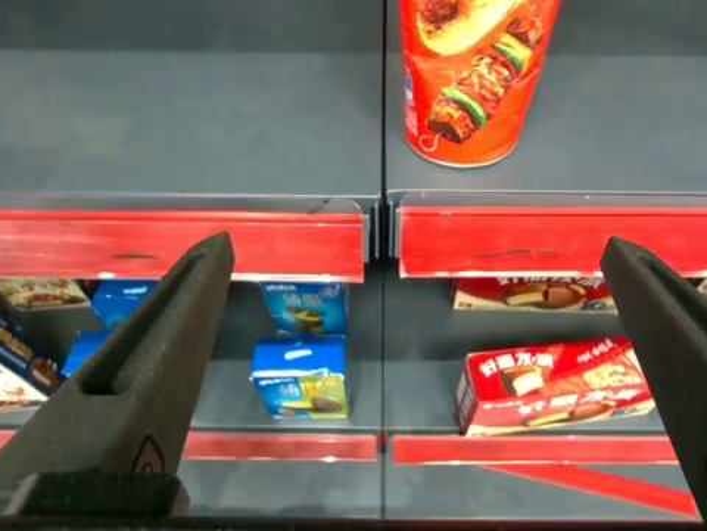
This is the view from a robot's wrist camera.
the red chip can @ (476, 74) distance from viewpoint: 225 millimeters
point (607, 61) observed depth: 318 millimeters
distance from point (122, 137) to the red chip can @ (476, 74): 209 millimeters
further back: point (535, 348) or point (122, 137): point (535, 348)
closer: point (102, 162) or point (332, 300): point (102, 162)
